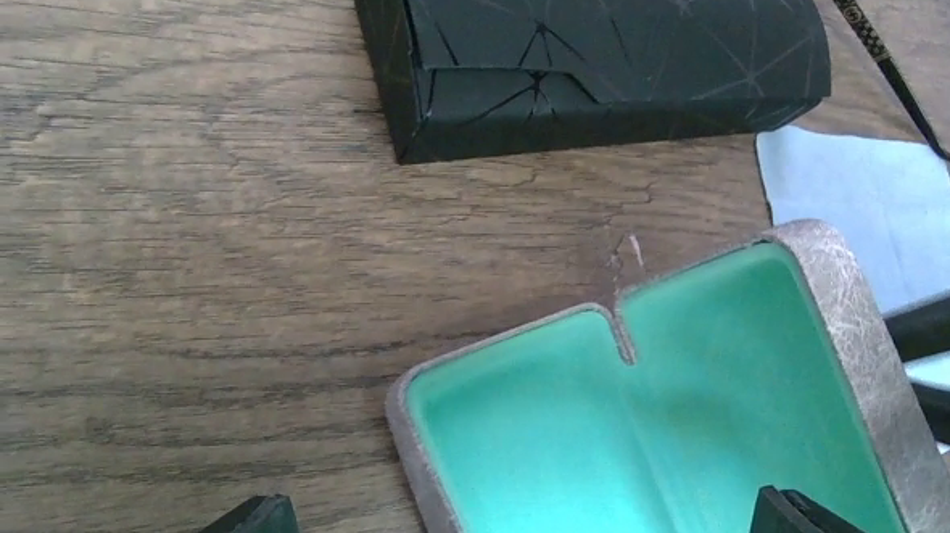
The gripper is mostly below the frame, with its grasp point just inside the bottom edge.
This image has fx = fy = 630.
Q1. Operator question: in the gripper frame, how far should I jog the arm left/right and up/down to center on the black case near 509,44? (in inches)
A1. It's 0.1 inches left and 2.5 inches up in the gripper's frame.

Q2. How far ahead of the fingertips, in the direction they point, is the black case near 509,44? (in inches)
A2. The black case near 509,44 is 4.0 inches ahead.

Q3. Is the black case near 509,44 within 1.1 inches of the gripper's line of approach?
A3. No

